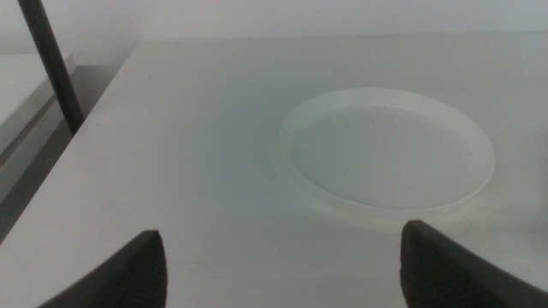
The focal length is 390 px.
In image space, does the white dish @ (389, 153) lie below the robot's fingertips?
nope
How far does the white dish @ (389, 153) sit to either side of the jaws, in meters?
0.106 m to the right
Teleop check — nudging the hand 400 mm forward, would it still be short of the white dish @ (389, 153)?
nope
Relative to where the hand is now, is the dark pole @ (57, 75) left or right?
left
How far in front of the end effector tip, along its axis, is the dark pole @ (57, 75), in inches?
~11.6 in
